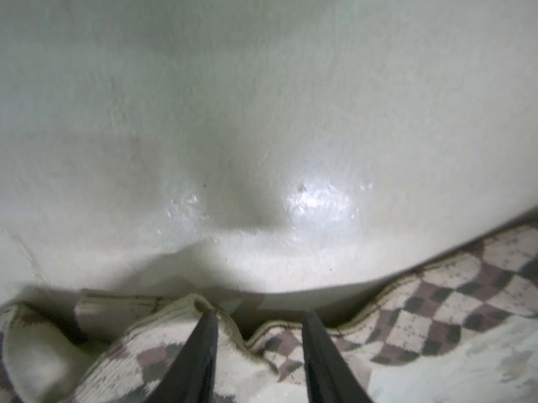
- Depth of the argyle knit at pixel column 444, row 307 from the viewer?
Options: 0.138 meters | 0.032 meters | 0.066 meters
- 0.138 meters
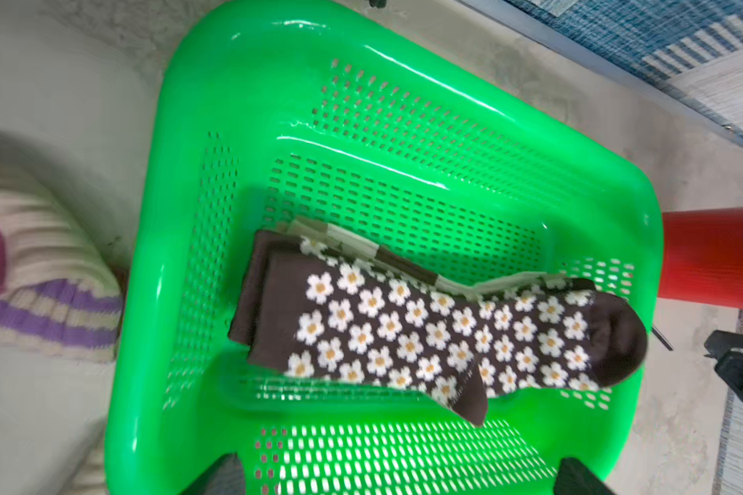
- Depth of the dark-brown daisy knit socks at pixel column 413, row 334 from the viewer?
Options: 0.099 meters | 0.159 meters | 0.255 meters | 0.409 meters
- 0.255 meters
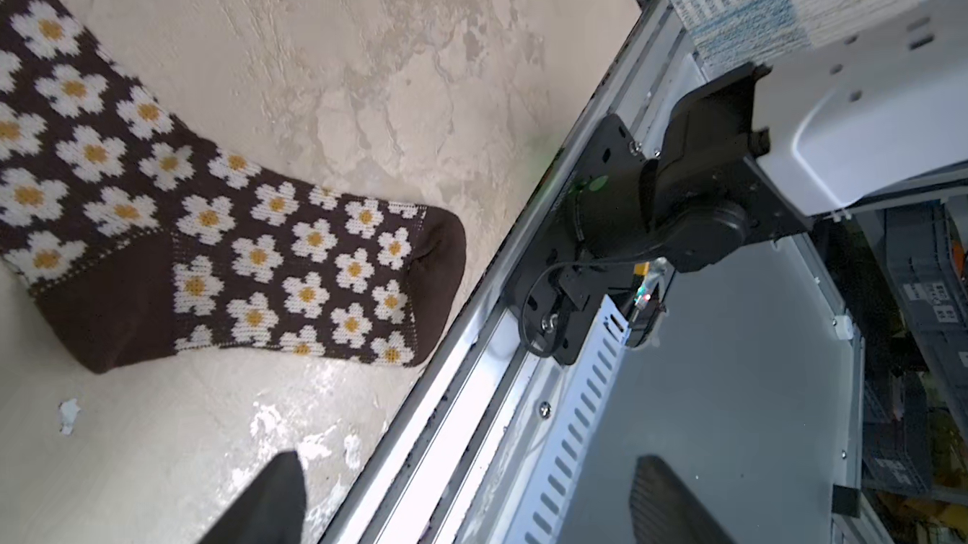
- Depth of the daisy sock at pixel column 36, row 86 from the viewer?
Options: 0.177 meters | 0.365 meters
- 0.177 meters
